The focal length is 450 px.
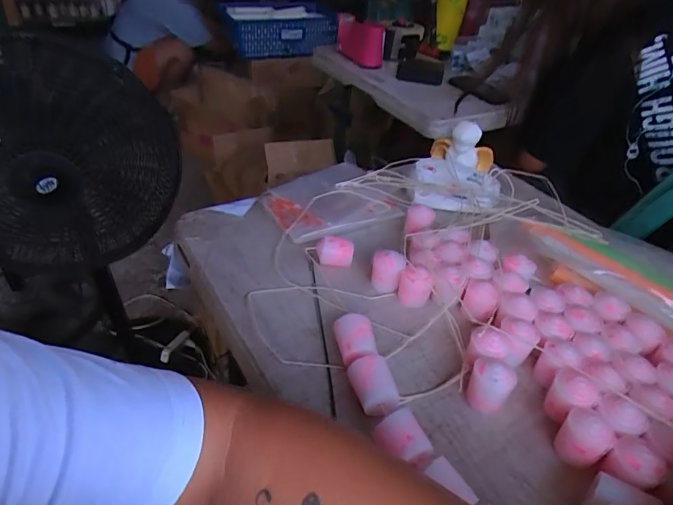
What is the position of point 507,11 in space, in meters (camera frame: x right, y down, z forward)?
(0.510, -0.719, 1.352)

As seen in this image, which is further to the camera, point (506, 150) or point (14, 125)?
point (506, 150)

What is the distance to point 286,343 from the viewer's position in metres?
0.456

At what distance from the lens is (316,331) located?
18.85 inches

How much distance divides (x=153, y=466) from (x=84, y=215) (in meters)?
0.815

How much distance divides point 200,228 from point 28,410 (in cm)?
44.3

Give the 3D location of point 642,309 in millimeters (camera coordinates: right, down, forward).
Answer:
(336, 63, 496)

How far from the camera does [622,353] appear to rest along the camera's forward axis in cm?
44.4

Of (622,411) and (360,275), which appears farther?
(360,275)

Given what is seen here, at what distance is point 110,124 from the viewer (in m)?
0.722

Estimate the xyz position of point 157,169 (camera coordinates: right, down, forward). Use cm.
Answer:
(-34.4, -15.9, 86.8)

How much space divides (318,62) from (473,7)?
2.048ft

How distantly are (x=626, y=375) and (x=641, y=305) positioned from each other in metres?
0.107

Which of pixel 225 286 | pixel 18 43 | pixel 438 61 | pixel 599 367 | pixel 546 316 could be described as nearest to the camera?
pixel 599 367

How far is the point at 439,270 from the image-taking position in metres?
0.519

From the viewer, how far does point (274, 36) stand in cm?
210.7

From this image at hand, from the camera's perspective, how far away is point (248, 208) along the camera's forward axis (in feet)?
2.162

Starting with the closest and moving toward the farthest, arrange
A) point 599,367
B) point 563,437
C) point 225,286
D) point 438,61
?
point 563,437 → point 599,367 → point 225,286 → point 438,61

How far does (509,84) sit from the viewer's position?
4.300ft

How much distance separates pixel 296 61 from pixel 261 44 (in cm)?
18.6

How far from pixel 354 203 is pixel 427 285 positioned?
202 millimetres

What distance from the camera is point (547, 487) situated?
368 millimetres

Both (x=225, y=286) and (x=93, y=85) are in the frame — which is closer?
(x=225, y=286)
